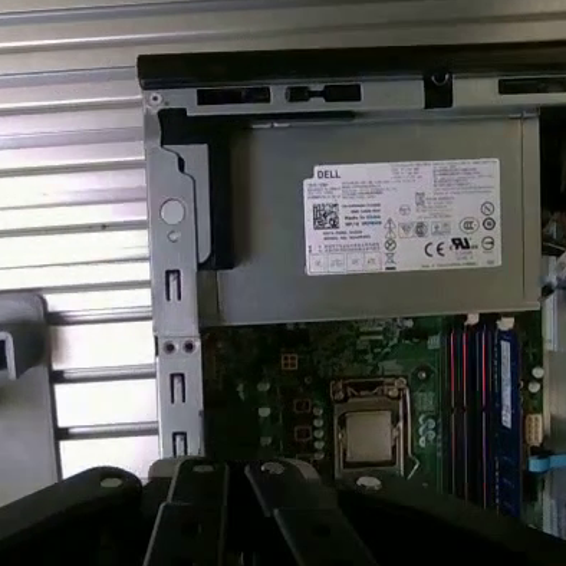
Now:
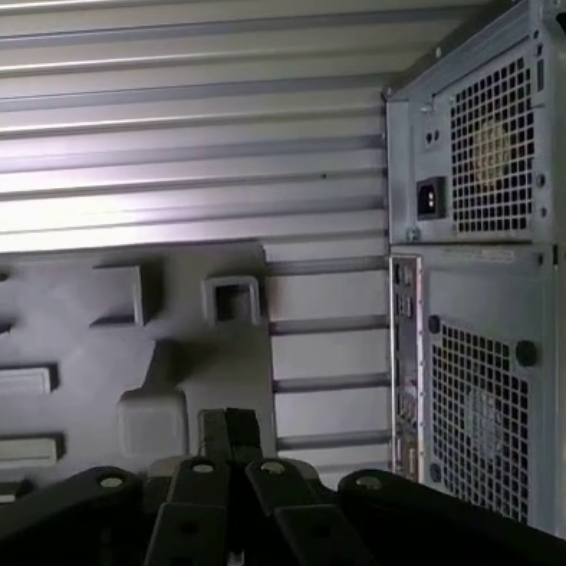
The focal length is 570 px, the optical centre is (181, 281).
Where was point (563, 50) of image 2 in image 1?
[158, 147]
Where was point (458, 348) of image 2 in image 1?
hidden
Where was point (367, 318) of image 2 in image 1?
[144, 366]
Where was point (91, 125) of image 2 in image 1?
out of view
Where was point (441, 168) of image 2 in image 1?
hidden
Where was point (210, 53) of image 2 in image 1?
out of view
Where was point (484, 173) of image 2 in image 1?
hidden
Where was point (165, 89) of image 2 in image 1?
out of view
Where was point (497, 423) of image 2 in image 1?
hidden
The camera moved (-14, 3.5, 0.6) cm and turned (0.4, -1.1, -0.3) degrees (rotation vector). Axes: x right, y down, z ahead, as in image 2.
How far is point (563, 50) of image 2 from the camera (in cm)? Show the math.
Same point in image 1: (158, 147)
Lens distortion: too large to triangulate
Depth ≈ 19.8 cm
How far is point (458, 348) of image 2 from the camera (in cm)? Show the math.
Same point in image 1: hidden, so can't triangulate
Depth ≈ 27.6 cm
